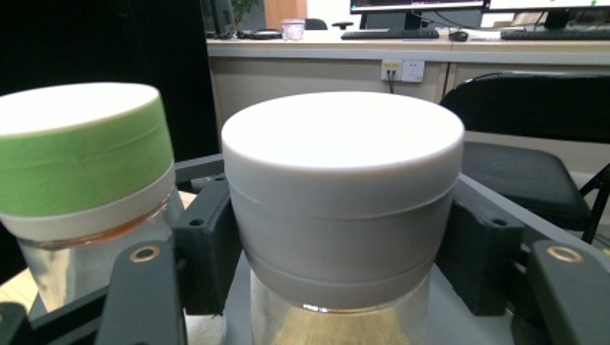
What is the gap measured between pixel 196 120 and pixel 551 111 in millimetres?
1327

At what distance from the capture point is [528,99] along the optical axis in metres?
0.739

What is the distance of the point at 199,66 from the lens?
1.392m

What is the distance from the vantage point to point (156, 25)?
1.293m

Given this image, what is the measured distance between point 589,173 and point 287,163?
169.1cm

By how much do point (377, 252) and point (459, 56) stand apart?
1.436 metres

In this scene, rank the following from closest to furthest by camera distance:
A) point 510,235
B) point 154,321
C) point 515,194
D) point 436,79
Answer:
point 154,321 < point 510,235 < point 515,194 < point 436,79

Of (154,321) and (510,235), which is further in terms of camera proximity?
(510,235)

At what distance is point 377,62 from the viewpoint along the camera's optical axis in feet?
4.613

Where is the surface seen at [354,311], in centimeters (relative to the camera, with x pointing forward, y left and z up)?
(7.6, -1.2, -3.4)

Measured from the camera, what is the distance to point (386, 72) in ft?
4.598

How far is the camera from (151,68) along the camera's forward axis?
1.343m

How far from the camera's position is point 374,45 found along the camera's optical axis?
139.8 centimetres

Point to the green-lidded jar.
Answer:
[81,168]

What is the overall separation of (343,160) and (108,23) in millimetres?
1613

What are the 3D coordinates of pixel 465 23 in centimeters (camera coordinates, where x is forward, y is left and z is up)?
(162.1, -83.8, 77.7)

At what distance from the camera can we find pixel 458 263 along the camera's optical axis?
0.282 ft

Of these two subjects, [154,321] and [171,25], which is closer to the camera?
[154,321]
